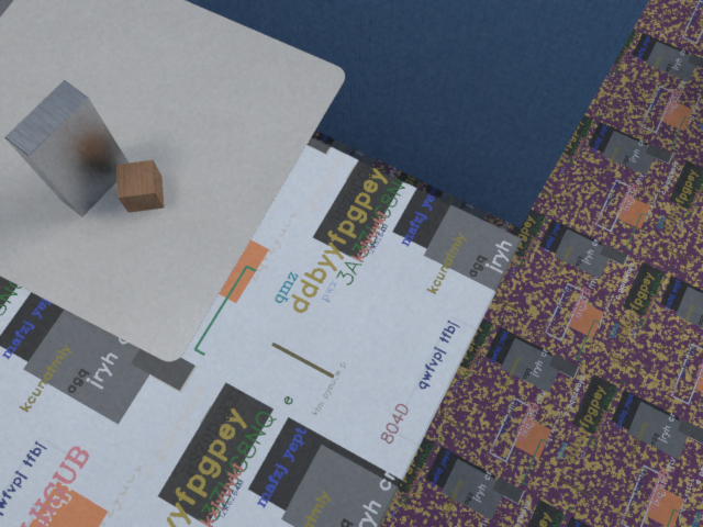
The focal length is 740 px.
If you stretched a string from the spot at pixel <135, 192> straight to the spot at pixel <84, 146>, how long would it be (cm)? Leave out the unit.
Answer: 6.5
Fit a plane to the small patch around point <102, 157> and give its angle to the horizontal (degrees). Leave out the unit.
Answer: 90
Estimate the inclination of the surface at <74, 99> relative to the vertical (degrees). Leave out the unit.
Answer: 90
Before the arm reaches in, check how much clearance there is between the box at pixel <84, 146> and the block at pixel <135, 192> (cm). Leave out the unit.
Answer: 0.7
